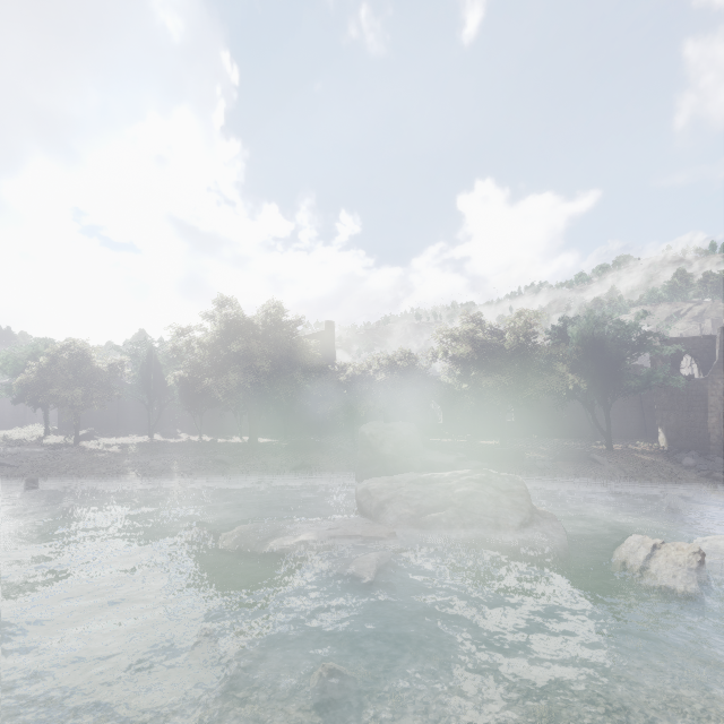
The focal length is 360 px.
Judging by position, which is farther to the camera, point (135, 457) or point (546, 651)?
point (135, 457)

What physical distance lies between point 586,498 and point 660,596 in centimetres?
1147

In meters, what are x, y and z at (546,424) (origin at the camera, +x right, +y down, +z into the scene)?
(21.57, 7.32, 42.22)

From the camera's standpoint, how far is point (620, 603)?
11.9 m

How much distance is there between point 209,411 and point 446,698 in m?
39.5

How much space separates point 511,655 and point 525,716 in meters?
2.04

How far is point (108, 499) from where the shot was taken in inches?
765

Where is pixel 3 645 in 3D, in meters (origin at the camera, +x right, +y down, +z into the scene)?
(-9.36, 7.41, 9.46)

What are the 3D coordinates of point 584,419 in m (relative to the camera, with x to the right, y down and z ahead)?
(25.62, 6.58, 41.72)

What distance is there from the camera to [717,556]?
44.4 ft

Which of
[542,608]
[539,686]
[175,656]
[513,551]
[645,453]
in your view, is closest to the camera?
[539,686]

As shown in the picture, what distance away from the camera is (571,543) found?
1706 cm

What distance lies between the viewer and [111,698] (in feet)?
25.5

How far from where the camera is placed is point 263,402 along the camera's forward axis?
32.2m

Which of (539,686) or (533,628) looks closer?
(539,686)

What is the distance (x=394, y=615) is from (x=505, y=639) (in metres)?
3.12

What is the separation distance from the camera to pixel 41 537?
15523 millimetres

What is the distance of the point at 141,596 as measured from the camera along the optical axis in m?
11.8

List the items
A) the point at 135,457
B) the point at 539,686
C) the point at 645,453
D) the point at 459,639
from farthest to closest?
the point at 645,453 → the point at 135,457 → the point at 459,639 → the point at 539,686

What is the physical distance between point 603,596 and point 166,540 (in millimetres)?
17093

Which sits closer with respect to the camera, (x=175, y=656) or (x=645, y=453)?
(x=175, y=656)

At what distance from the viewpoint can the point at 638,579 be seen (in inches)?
504

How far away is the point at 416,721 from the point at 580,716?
334cm
